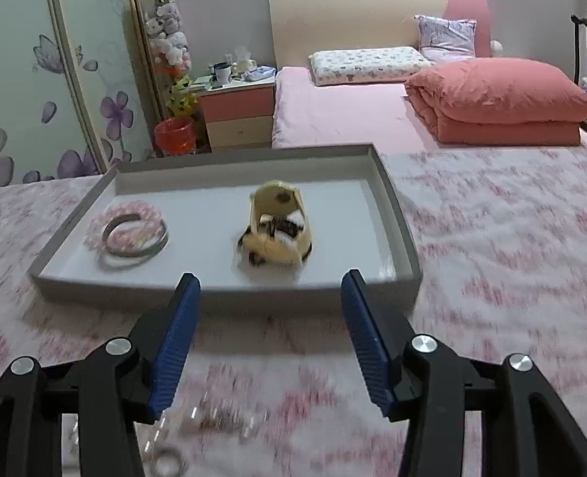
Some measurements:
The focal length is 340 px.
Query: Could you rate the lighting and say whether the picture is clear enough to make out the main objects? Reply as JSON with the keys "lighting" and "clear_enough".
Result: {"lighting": "bright and even", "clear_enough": true}
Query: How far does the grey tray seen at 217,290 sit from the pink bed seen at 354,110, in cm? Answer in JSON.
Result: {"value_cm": 129.9}
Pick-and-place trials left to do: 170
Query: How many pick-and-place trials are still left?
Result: 170 trials
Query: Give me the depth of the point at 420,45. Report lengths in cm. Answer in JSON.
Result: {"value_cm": 175.1}
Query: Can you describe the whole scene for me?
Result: A pale tray with a grey rim sits on a marbled, patterned surface, holding a ring-shaped item and a tan, curved object. Black gripper fingers reach in from the bottom of the view. Behind it all is a bedroom setting with pink bedding, pillows and a floral curtain.
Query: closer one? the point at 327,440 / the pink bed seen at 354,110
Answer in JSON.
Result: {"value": "point at 327,440"}
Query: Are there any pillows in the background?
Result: Yes, there are pillows in the background.
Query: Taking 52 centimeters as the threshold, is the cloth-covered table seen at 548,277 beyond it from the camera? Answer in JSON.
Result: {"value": false}
